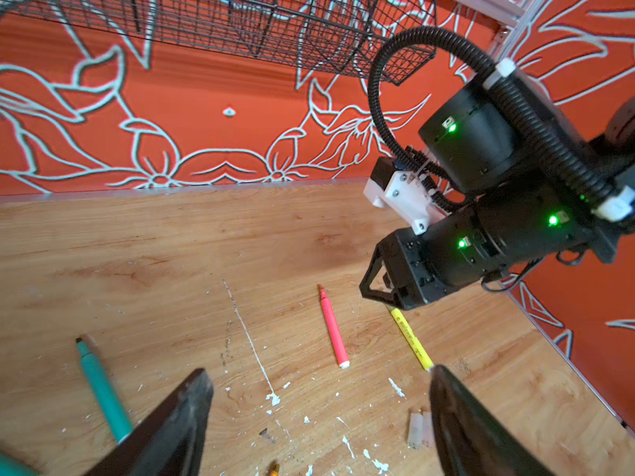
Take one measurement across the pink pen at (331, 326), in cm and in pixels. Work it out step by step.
Real size ≈ 12.8 cm
Edges: (318, 284), (345, 368)
Size in pixels = √((345 - 318)² + (368 - 284)²) = 88 px
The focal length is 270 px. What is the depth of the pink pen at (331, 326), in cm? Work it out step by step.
Distance = focal length × real size / size in pixels = 270 × 12.8 / 88 = 39.3 cm
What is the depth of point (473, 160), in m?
0.176
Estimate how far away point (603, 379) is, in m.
0.534
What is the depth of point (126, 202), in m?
0.444
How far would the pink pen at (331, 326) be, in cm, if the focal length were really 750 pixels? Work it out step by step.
Distance = focal length × real size / size in pixels = 750 × 12.8 / 88 = 109.1 cm
